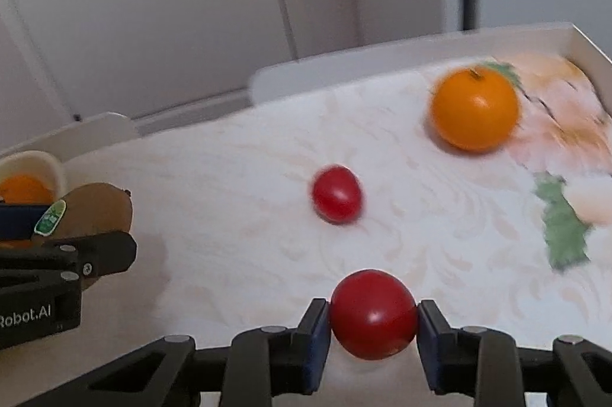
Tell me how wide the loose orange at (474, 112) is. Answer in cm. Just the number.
6.0

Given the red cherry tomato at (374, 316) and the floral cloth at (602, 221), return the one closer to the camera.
red cherry tomato

